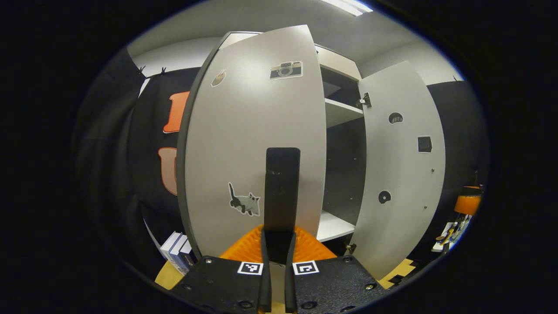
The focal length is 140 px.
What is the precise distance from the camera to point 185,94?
0.521 ft

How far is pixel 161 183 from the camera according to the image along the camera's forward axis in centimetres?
14.8
